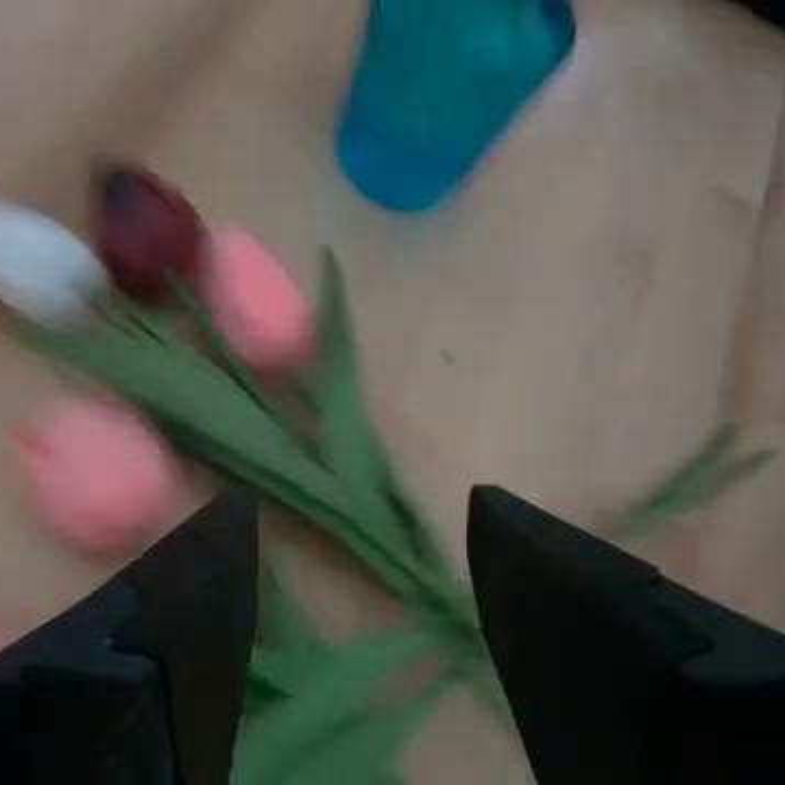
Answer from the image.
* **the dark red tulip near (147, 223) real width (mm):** 34
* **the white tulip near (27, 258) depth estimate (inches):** 8.1
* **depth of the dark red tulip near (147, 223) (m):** 0.219
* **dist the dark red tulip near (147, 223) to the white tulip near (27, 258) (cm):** 3.7
